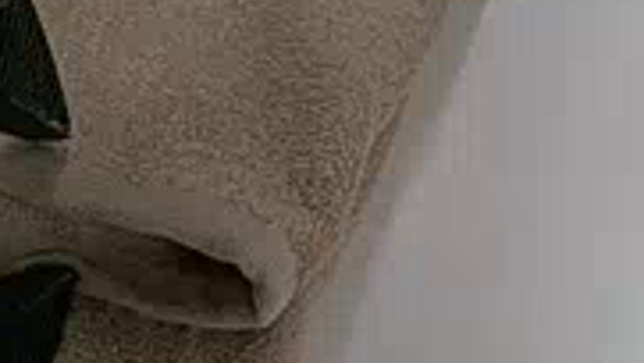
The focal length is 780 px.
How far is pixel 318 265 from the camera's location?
0.236 metres

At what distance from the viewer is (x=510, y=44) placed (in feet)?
1.038

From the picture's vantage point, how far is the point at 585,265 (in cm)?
26.8

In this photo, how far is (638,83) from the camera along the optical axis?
1.061ft

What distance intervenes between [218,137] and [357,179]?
47mm

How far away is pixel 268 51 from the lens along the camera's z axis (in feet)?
0.875

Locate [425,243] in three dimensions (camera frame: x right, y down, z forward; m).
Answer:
(0.034, 0.021, 0.256)

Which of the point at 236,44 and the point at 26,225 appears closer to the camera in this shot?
the point at 26,225

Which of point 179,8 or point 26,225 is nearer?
point 26,225

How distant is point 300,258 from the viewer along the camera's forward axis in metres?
0.232

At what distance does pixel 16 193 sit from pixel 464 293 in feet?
0.458

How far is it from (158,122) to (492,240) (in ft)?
0.388

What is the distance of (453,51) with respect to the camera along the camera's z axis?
0.304 meters

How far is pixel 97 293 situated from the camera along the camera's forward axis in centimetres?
22.0

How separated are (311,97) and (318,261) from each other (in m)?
0.057

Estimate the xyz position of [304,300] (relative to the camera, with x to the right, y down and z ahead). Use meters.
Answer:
(-0.005, 0.036, 0.232)

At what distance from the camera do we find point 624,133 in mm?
306

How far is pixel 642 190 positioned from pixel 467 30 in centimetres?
9.3

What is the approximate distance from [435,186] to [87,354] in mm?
127

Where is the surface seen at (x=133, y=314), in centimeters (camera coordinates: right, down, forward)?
(-5.5, 3.9, 22.4)
